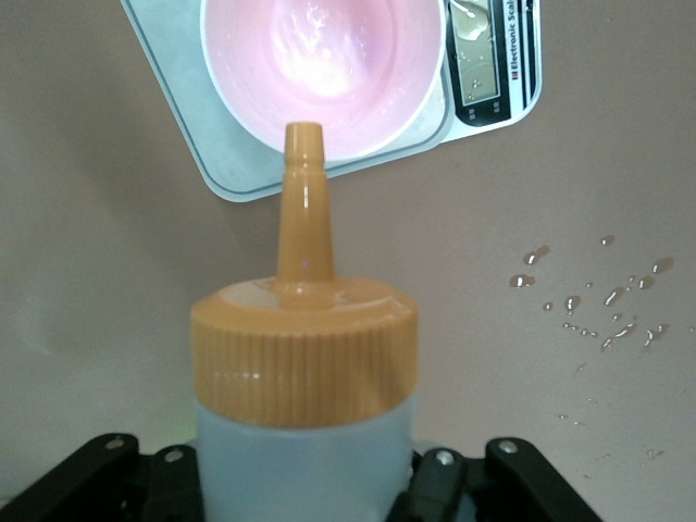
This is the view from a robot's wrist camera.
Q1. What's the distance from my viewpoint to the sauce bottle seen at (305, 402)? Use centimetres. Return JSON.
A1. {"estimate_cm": 7.8}

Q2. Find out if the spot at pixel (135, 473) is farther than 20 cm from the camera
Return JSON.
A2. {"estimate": false}

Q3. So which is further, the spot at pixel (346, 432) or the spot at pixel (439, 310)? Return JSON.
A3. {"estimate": "spot at pixel (439, 310)"}

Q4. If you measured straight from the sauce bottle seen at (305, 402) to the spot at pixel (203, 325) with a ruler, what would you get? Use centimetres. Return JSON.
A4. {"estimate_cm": 2.5}

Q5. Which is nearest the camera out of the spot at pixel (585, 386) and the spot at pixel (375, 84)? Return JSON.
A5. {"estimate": "spot at pixel (375, 84)"}

